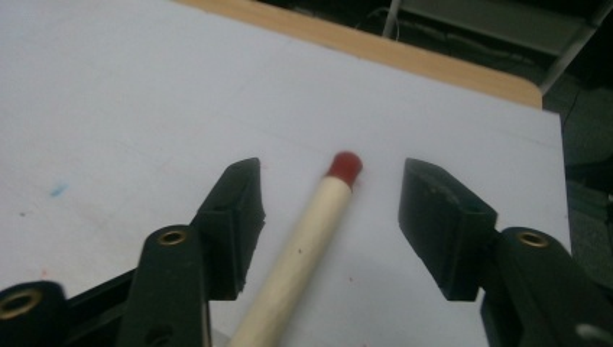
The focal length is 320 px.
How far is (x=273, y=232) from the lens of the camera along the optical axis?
0.20 m

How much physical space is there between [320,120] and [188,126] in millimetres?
110

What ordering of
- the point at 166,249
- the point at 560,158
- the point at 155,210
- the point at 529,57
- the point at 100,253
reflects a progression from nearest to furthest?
the point at 166,249 → the point at 100,253 → the point at 155,210 → the point at 560,158 → the point at 529,57

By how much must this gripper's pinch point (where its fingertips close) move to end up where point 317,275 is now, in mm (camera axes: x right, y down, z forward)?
(-2, 54, 73)

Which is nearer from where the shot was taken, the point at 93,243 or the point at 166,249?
the point at 166,249

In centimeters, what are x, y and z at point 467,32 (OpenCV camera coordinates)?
(76.0, -66.1, 146.6)

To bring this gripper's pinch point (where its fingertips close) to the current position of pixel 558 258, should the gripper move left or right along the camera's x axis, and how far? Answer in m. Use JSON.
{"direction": "right", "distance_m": 0.042}

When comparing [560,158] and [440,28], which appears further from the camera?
[440,28]

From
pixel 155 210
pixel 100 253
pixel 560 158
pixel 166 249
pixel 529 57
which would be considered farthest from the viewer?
pixel 529 57

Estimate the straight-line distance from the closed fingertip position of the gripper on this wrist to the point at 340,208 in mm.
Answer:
87

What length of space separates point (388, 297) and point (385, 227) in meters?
0.05

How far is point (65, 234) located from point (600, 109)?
190.4 cm

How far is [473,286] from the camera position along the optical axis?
2.95 inches

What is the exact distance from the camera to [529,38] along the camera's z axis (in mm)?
1326

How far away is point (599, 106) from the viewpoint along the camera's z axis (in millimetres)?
1397

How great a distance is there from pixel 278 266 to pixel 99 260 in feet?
0.35

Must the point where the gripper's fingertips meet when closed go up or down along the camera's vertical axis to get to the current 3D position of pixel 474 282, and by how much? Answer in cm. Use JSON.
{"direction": "down", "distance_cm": 2.0}

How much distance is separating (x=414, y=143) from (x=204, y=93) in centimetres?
19.1

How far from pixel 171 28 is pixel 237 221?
0.36 meters

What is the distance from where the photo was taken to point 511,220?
0.725 ft

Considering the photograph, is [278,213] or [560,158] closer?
[278,213]

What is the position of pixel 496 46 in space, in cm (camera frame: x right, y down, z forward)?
(88.8, -58.8, 145.2)

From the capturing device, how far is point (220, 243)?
7.3cm

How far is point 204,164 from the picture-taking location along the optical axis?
23.4 centimetres

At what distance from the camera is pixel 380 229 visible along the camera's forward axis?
0.687ft

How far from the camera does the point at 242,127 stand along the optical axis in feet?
0.86

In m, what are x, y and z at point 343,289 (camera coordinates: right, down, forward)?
(0.022, 0.068, 0.182)
